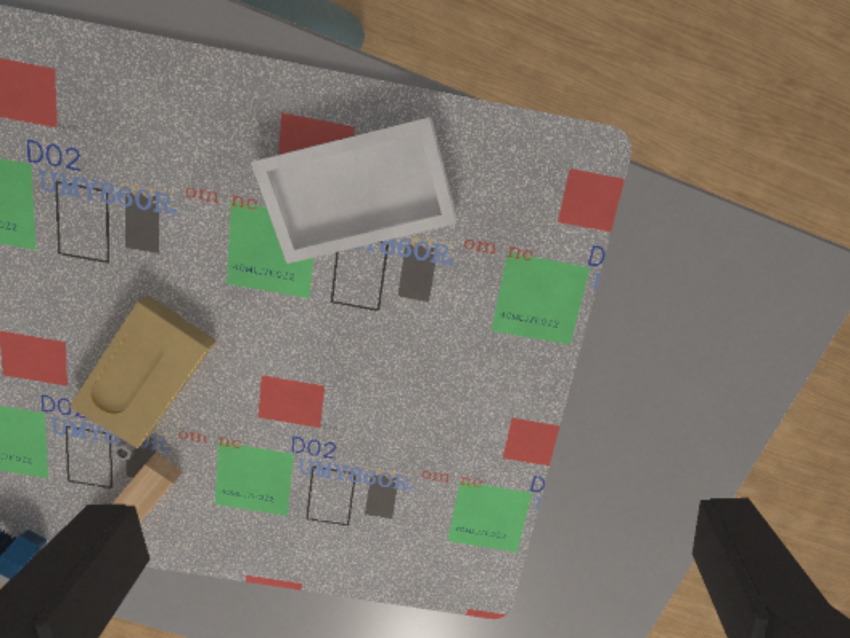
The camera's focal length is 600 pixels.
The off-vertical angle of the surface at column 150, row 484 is 90°.
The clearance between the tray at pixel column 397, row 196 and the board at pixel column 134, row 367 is 9 cm.
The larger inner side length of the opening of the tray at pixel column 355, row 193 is 11 cm.
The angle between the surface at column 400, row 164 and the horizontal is 0°.
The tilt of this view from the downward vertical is 22°.
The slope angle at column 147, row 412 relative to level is 0°.
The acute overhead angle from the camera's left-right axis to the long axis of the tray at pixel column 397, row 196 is 15°.
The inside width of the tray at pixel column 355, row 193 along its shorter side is 6 cm.
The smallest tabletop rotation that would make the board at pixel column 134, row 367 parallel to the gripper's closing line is 51°.
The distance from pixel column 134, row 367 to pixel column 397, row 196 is 24 cm.
